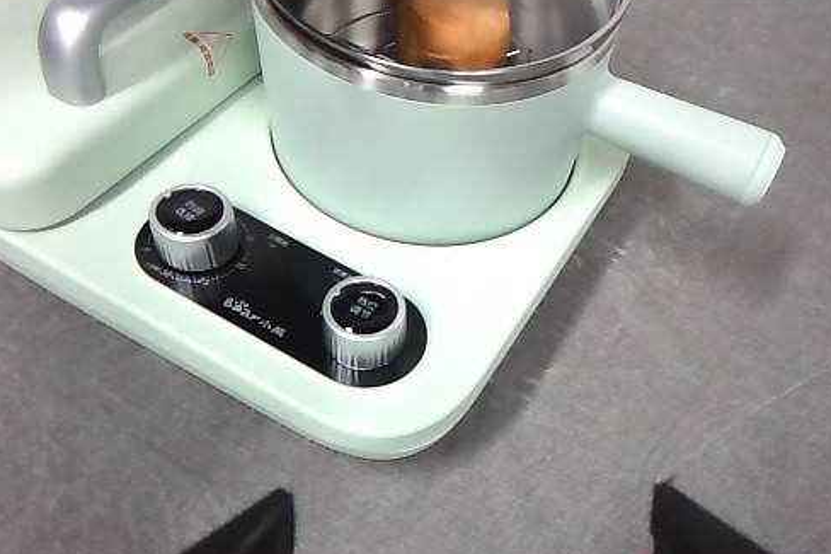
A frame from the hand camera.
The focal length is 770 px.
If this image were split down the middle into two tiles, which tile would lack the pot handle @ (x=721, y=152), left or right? Left.
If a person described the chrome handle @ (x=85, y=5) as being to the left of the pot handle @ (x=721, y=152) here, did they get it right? Yes.
